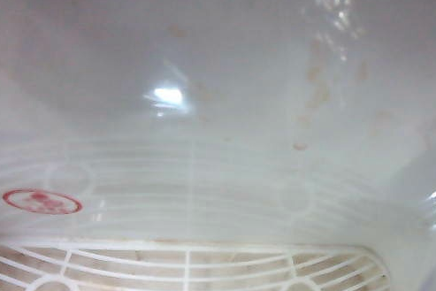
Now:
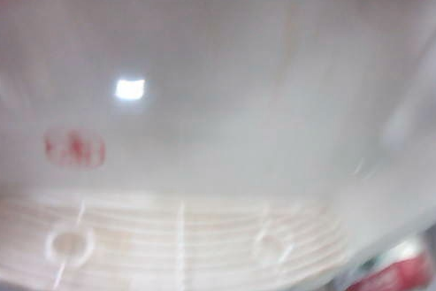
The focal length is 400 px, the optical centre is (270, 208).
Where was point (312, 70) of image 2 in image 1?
[359, 113]
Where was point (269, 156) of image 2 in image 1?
[296, 205]
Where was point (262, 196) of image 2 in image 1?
[289, 240]
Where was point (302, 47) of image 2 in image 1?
[342, 83]
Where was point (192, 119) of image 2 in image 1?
[184, 170]
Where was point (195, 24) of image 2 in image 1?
[160, 53]
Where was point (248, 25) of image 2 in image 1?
[249, 53]
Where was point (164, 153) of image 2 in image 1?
[155, 202]
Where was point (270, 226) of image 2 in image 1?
[298, 275]
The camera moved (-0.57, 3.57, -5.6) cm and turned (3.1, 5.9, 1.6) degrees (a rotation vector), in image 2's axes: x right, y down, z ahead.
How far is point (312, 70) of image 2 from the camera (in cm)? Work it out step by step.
Same point in image 1: (359, 113)
Lens distortion: small
Without the rotation = (359, 113) rotated by (-3.1, -5.9, -1.6) degrees = (314, 135)
Shift in y = 135 - 70 = 65 px
Pixels from centre = 135 - 208 = -73 px
Depth = (focal length · move down - pixels from centre · move ahead) / shift = (400 · 3.57 - (-73) · (-5.6)) / 65 = (1428 - 408.8) / 65 = 1019.2 / 65 = 15.7 cm
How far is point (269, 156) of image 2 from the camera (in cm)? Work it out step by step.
Same point in image 1: (296, 205)
Lens distortion: small
Without the rotation = (296, 205) rotated by (-3.1, -5.9, -1.6) degrees = (255, 227)
Shift in y = 227 - 156 = 71 px
Pixels from centre = 227 - 208 = 19 px
Depth = (focal length · move down - pixels from centre · move ahead) / shift = (400 · 3.57 - 19 · (-5.6)) / 71 = (1428 - (-106.4)) / 71 = 1534.4 / 71 = 21.6 cm
